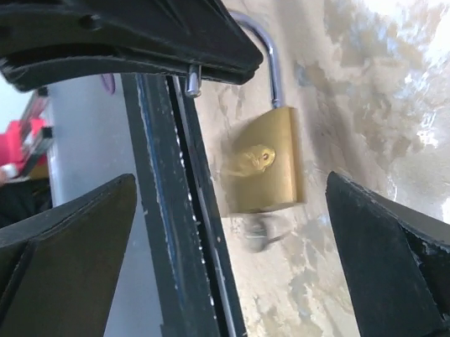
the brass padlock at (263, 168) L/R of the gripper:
right
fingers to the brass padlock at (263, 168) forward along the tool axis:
0.018 metres
